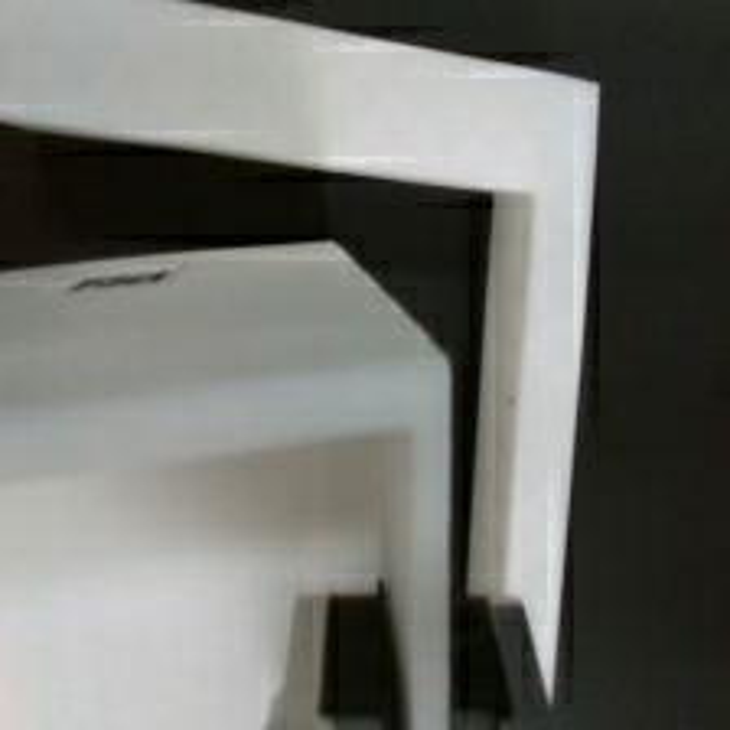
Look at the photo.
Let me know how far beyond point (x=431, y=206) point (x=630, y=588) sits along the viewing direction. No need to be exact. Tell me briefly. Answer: Point (x=630, y=588) is more remote from the camera than point (x=431, y=206) by 3 cm.
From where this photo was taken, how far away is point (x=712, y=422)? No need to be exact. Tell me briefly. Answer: The camera is separated from point (x=712, y=422) by 22 cm.
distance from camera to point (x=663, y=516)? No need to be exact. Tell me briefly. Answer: Relative to the camera, point (x=663, y=516) sits at a depth of 22 cm.
